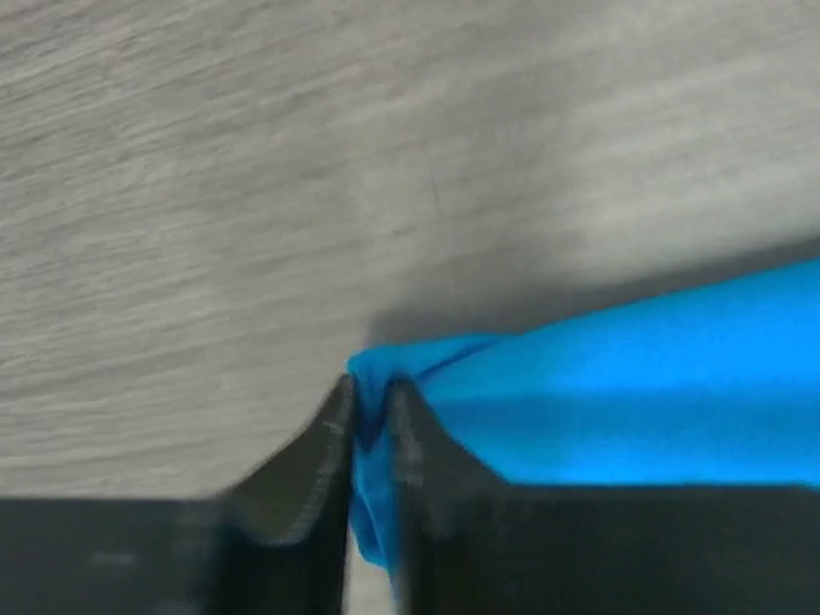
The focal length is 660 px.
Question: What's the left-right separation from the fingertips to the blue cloth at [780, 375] in cm?
Answer: 8.4 cm right.

